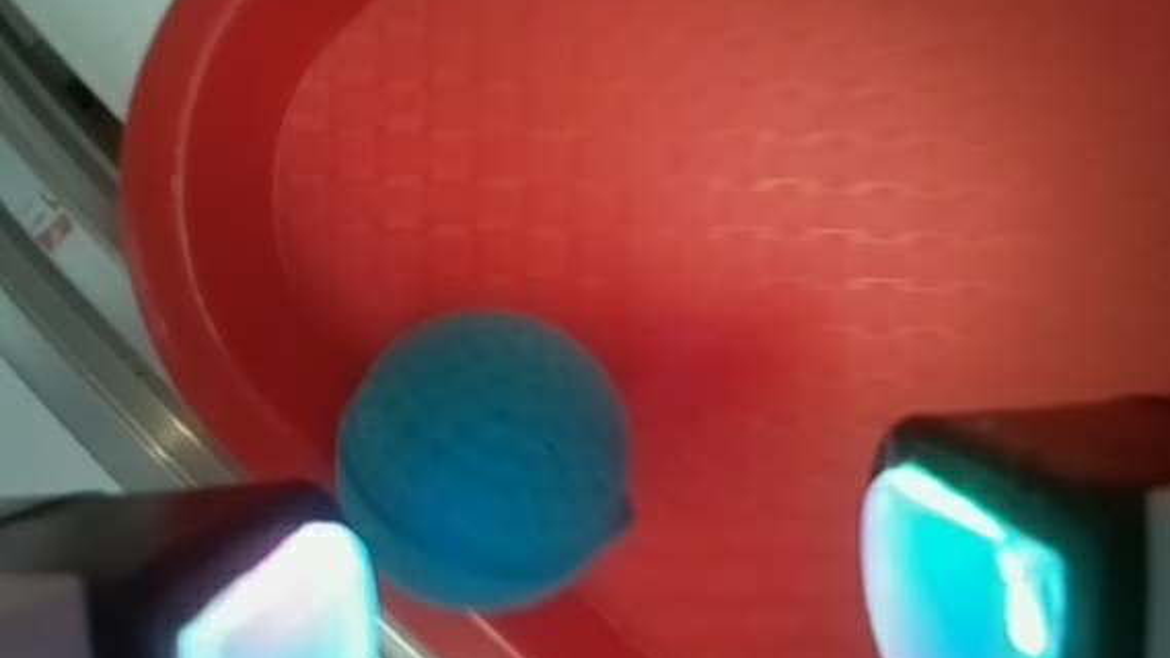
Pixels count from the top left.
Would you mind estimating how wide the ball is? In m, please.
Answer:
Roughly 0.036 metres
